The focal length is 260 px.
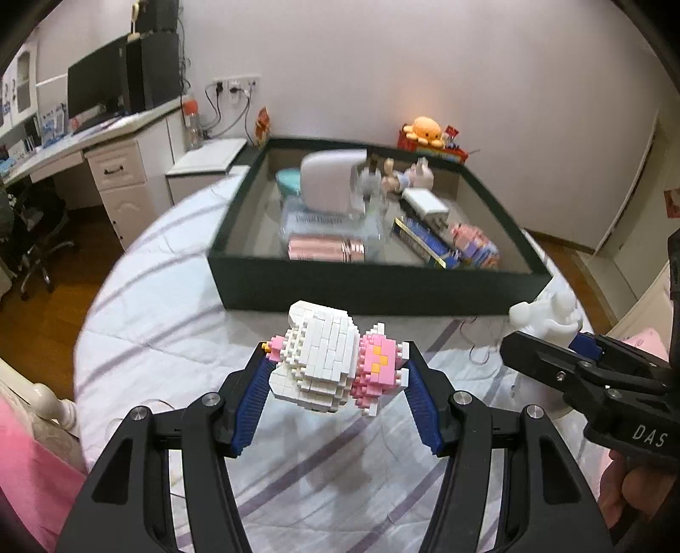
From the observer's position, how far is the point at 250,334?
0.173 metres

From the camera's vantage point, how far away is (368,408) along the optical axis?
0.317 feet

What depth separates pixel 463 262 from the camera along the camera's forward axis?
23.6 cm

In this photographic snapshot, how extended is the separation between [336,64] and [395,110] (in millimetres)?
390

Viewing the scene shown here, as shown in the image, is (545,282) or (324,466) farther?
(545,282)

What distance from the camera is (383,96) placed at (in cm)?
106.3

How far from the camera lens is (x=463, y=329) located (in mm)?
197

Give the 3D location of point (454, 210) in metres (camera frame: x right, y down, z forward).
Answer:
(0.169, -0.098, 0.331)

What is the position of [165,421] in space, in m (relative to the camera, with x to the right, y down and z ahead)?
(-0.058, 0.048, 0.067)

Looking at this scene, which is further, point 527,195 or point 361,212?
point 527,195

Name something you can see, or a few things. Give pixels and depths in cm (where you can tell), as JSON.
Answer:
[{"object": "floss case", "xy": [327, 221], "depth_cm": 21.6}, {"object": "dark green box", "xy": [382, 289], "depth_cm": 17.5}, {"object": "pink tube", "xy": [327, 251], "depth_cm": 17.5}, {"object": "desk", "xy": [85, 158]}, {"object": "blue flat pack", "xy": [425, 243], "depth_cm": 23.9}]

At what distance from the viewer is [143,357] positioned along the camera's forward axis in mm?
143

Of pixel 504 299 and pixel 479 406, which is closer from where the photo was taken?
pixel 479 406

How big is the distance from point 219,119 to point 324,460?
57.51 inches

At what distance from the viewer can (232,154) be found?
1.039 meters

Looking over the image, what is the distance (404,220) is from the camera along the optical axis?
0.261 meters

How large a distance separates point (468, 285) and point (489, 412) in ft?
0.417
